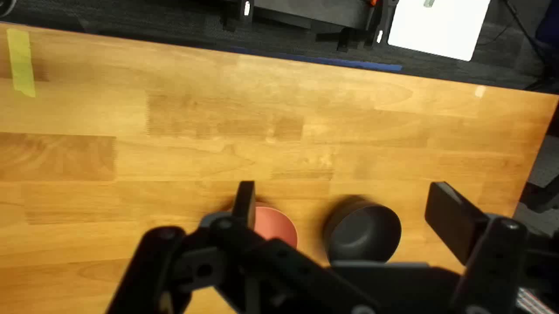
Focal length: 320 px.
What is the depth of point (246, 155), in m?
0.587
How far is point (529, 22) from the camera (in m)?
1.695
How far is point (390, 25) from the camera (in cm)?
62.8
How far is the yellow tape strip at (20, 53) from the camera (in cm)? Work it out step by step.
True size: about 8.7 cm
Edge pixels: (17, 29), (25, 95)
Size in the image = sqrt((25 - 17)^2 + (95 - 29)^2) = 66 px
Distance from the camera = focal length * true size / size in the image = 320 * 8.7 / 66 = 42.2 cm
